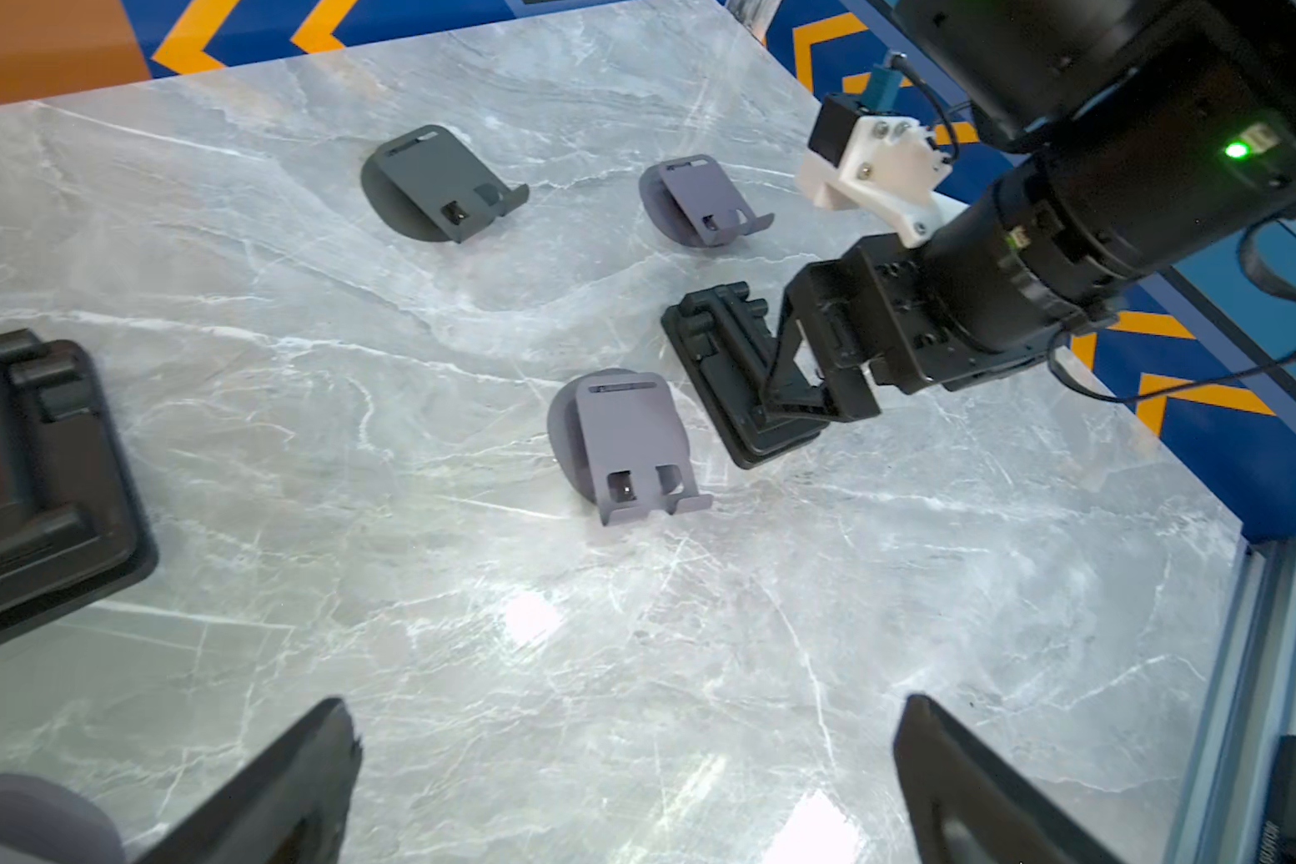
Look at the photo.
Prompt: I'm wondering whether the grey stand near (x=615, y=430) is less wide than 100 millimetres.
1. No 2. Yes
Response: 2. Yes

Prompt: What's the depth of the grey stand near (x=615, y=430) in this frame?
1. 182 millimetres 2. 304 millimetres 3. 108 millimetres 4. 65 millimetres
Response: 2. 304 millimetres

